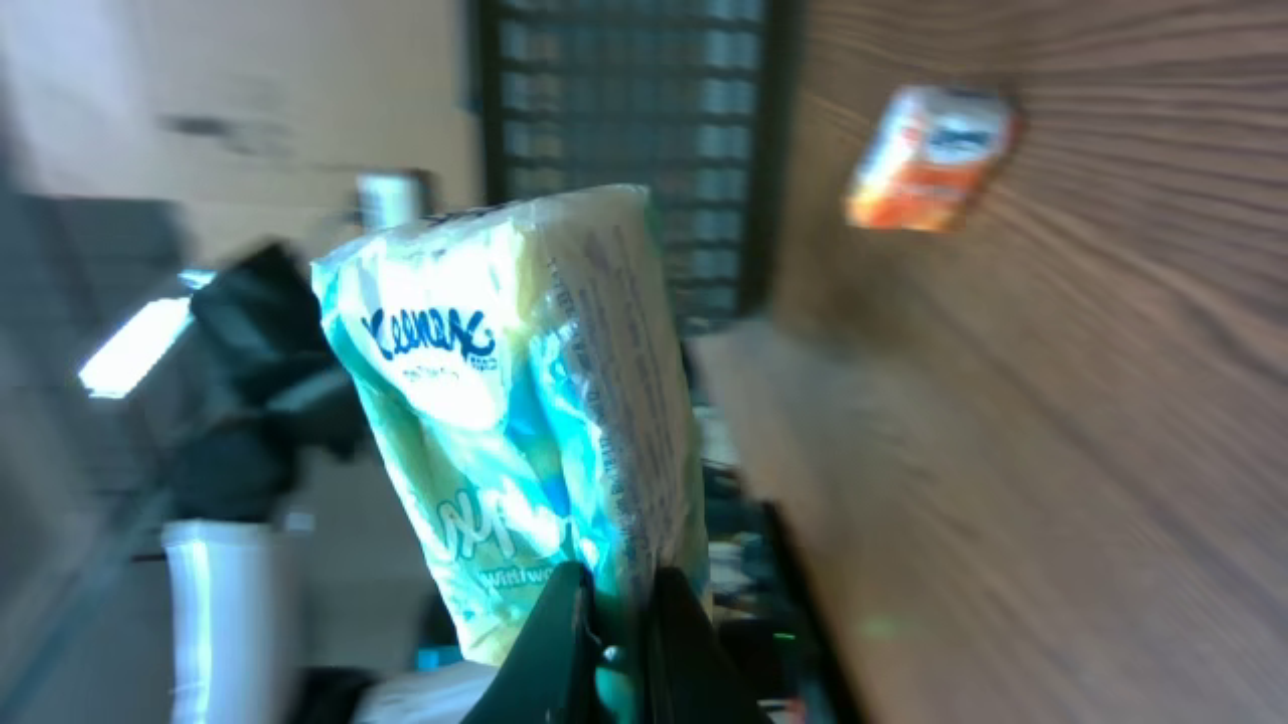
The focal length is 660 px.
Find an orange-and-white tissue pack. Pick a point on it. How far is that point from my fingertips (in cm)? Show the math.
Where the fingertips would meet: pixel (637, 599), depth: about 9.5 cm
Orange-and-white tissue pack: pixel (946, 133), depth: about 29.5 cm
Ahead = object depth - fingertip depth = 29.5 - 9.5 = 20.0 cm
Right of the fingertips: about 14.1 cm
Down from the fingertips: about -13.8 cm
Distance = sqrt(ahead^2 + right^2 + down^2) = sqrt(20.0^2 + 14.1^2 + (-13.8)^2) = 28.1 cm
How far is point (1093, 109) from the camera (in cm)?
25.9
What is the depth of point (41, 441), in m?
3.11
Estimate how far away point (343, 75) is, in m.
1.97
